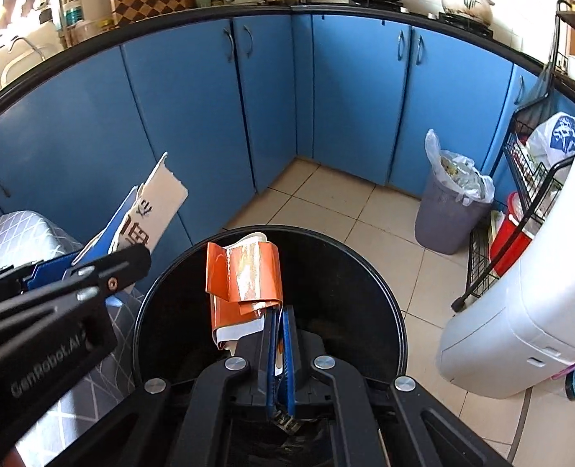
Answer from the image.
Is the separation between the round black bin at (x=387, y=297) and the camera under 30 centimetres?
yes
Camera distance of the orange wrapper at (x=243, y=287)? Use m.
Close to 0.120 metres.
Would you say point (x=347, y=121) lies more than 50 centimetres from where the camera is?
yes
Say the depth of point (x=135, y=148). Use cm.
49.9 centimetres.
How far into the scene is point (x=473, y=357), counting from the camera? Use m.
0.453 metres, roughly.
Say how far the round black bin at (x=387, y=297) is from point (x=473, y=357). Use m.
That's roughly 0.518 metres.
